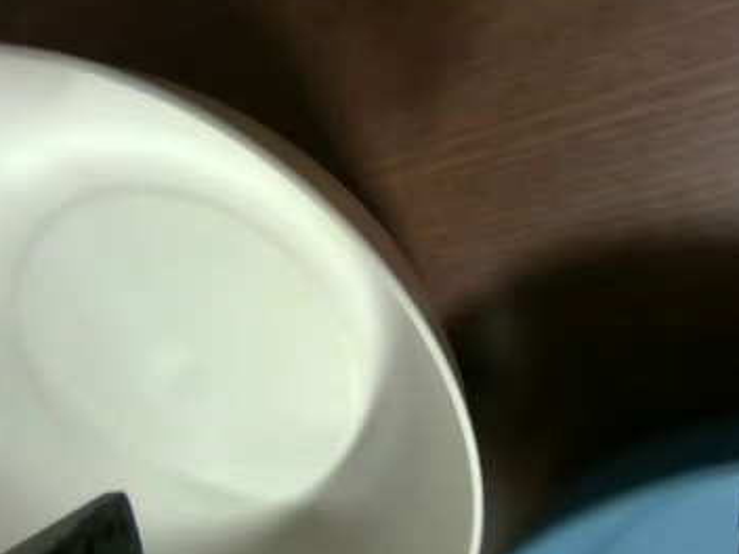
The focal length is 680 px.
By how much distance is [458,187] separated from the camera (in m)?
0.175

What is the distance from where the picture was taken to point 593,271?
174 millimetres

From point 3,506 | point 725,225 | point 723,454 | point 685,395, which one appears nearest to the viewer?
point 723,454

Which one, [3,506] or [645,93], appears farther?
[3,506]

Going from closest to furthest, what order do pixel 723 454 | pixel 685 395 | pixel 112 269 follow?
pixel 723 454 → pixel 685 395 → pixel 112 269

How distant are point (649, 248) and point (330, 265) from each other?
3.35 inches

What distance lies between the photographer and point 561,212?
0.559ft

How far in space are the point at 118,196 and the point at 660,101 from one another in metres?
0.148

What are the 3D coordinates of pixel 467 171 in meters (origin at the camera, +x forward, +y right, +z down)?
(0.173, 0.025, -0.027)

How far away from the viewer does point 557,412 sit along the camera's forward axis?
194mm

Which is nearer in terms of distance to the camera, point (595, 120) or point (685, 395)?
point (595, 120)

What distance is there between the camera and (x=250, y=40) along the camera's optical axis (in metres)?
0.174

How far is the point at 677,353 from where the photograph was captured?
0.177m

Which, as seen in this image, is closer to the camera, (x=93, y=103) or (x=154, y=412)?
(x=93, y=103)

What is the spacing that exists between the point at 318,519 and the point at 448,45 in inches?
6.34

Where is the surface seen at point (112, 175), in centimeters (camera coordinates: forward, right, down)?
(19.7, -7.1, -2.8)

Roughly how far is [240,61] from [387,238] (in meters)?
0.059

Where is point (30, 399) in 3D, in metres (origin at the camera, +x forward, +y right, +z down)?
(0.245, -0.117, 0.043)

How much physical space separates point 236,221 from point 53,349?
88 millimetres

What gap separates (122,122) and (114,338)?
0.077m

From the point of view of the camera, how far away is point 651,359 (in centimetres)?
18.0

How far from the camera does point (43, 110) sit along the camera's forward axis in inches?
6.85

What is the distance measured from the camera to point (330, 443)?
0.723 feet
